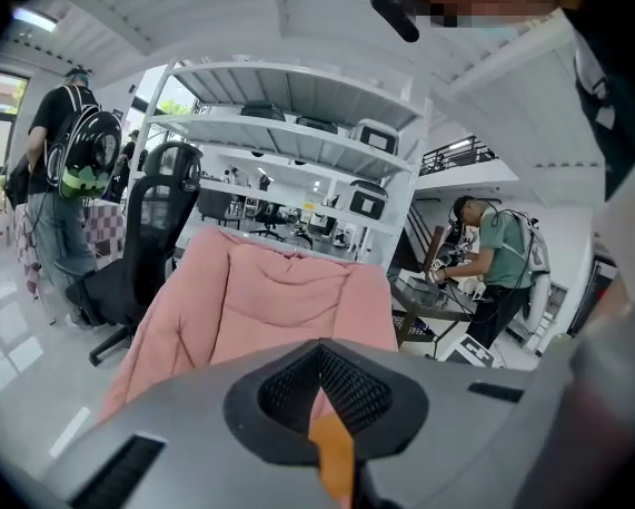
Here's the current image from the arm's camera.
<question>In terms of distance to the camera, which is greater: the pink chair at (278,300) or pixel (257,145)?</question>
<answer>pixel (257,145)</answer>
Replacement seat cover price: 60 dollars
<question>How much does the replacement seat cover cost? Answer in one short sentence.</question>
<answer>The replacement seat cover costs 60 dollars.</answer>
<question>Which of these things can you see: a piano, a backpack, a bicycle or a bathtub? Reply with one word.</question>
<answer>Backpack</answer>
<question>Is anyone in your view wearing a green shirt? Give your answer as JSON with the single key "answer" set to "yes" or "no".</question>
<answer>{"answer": "yes"}</answer>
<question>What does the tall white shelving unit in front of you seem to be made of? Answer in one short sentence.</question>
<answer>It seems to be made of white-painted metal.</answer>
